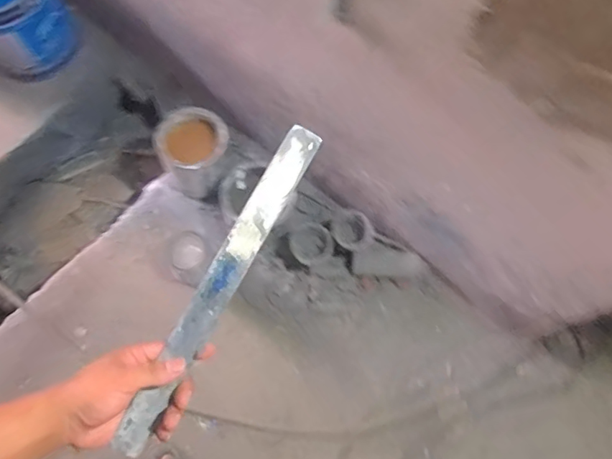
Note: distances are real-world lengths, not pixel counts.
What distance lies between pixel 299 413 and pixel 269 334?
7.88 inches

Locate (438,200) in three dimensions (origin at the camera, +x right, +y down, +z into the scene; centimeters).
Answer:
(25.8, -5.8, 104.2)

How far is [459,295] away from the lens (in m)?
1.377

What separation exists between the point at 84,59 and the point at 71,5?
0.191 m

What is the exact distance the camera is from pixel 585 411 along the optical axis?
1.361m

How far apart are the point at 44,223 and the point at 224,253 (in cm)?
132.8

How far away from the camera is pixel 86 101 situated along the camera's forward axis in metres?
1.575

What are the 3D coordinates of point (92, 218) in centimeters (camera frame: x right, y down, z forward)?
(-67.6, -3.6, 161.4)

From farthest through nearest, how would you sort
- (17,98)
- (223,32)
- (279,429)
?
(17,98) > (279,429) > (223,32)

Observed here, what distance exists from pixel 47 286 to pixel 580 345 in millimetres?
1380

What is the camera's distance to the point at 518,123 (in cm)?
77.0

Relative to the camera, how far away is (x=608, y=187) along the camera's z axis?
2.464 feet

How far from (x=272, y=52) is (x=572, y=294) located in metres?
0.708

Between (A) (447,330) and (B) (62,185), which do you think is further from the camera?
(B) (62,185)

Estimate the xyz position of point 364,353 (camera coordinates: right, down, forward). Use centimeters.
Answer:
(14.6, 31.2, 134.7)

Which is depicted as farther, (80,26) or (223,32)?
(80,26)

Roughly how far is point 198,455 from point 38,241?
85.3 centimetres

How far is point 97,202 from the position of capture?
1.615 metres

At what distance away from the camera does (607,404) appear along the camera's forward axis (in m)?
1.369

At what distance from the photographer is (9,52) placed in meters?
1.354

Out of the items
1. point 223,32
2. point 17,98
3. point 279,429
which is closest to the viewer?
point 223,32

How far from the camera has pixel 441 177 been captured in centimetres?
98.2
